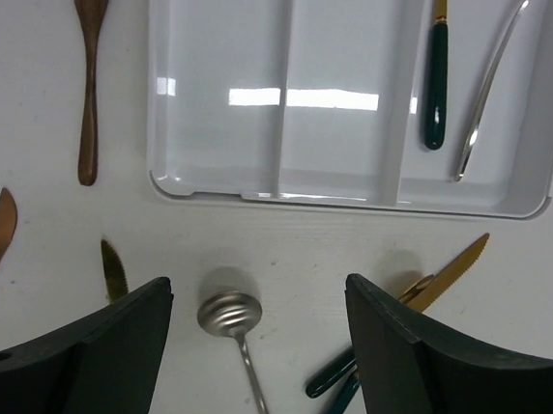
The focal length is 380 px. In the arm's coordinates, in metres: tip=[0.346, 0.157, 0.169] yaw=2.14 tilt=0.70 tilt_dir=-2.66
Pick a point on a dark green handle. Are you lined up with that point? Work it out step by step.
Dark green handle: at (436, 108)
Spot straight below the gripper: (252, 228)
Error right in the image: about 0.129 m
Error up in the image: about 0.084 m
Image right, in the arm's axes = (cos(yaw), sin(yaw)) = (cos(2.14), sin(2.14)) = (-0.539, 0.842)
Image up, in the arm's axes = (-sin(yaw), cos(yaw)) = (-0.842, -0.539)
Move = error right * image right + error up * image up = 0.129 * (-0.539, 0.842) + 0.084 * (-0.842, -0.539) = (-0.140, 0.063) m
New position = tip + move = (0.346, 0.157) + (-0.140, 0.063) = (0.206, 0.220) m
Length of the move = sqrt((-0.140)^2 + 0.063^2) = 0.154 m
Lined up (within 0.02 m)? 0.154 >= 0.02, so no
